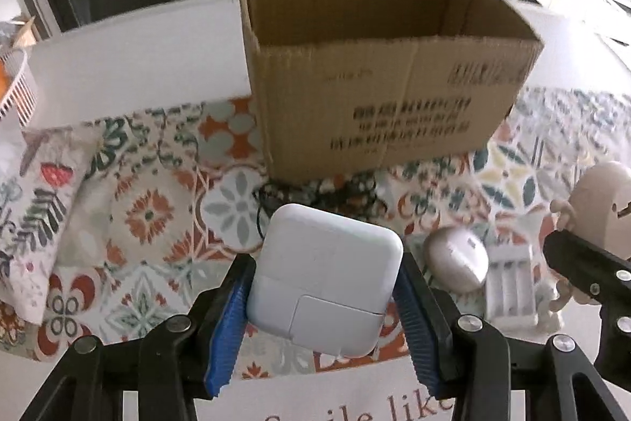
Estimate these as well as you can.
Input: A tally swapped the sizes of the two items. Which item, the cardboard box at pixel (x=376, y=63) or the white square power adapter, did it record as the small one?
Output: the cardboard box
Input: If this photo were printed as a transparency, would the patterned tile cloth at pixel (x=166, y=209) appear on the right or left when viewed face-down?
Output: right
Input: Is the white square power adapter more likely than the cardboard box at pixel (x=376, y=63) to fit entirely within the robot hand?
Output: yes
